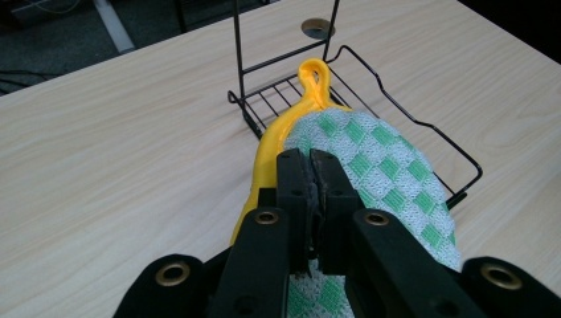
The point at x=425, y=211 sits 0.132m from the camera.
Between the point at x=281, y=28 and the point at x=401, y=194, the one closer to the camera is the point at x=401, y=194.
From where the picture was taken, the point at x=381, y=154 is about 0.148m away.
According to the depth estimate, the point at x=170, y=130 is 0.309m from the camera.
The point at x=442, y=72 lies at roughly 0.384m from the camera.
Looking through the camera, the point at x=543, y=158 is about 0.319m away.
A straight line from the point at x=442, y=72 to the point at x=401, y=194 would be 0.326m long.
